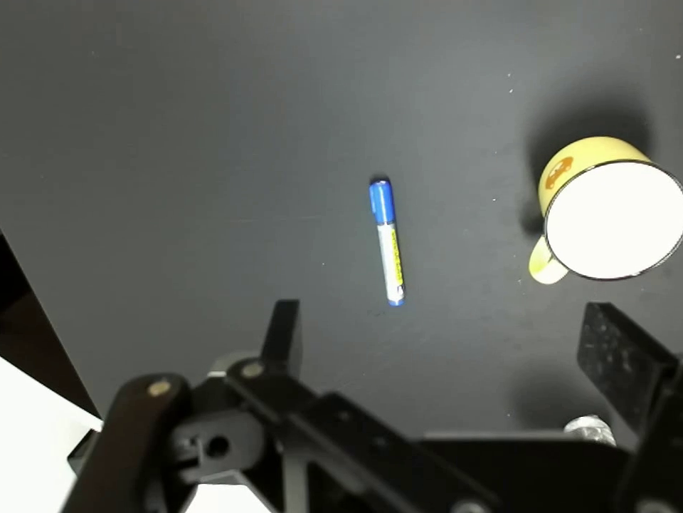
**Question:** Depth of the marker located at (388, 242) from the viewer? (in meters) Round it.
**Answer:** 0.50 meters

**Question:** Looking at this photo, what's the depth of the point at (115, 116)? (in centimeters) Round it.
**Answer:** 51 centimeters

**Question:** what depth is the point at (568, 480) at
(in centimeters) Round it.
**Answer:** 8 centimeters

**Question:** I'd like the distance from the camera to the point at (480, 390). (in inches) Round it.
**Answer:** 23 inches

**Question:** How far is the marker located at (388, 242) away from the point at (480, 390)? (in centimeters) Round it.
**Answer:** 21 centimeters

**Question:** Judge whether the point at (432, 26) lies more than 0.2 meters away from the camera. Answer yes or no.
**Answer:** yes

